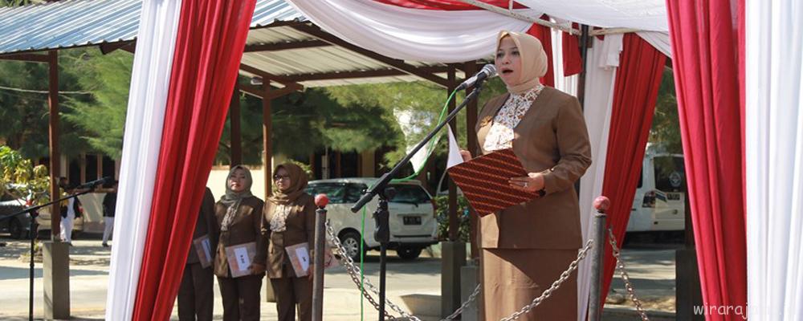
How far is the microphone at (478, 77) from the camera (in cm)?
515.2
